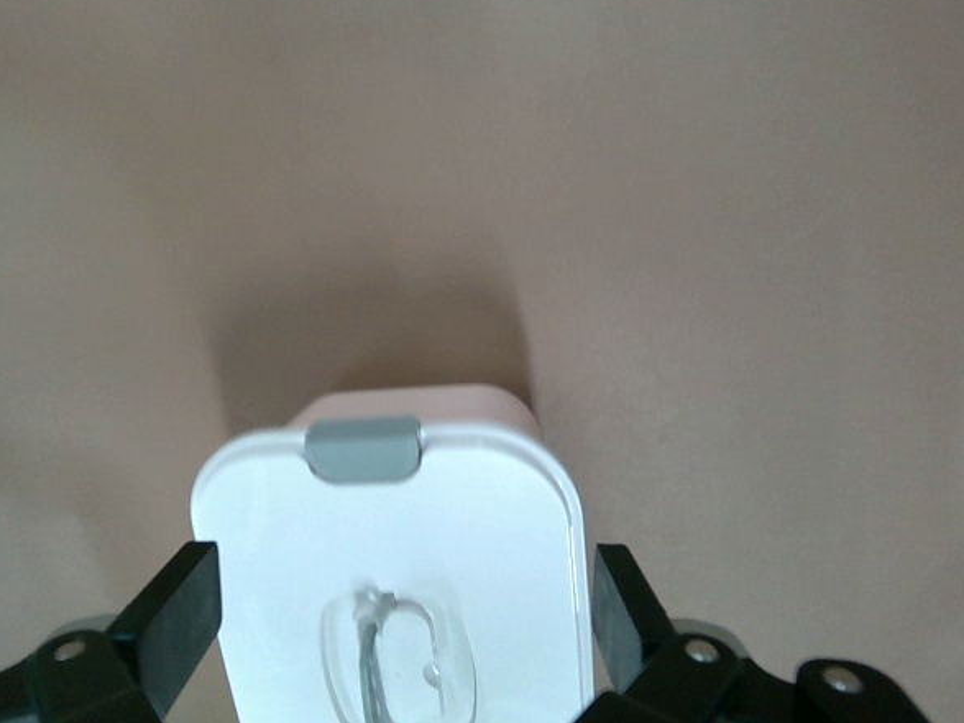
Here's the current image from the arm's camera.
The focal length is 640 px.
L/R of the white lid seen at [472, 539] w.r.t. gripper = right
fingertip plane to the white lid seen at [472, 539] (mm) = 197
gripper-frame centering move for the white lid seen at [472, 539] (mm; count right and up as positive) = 24, -72
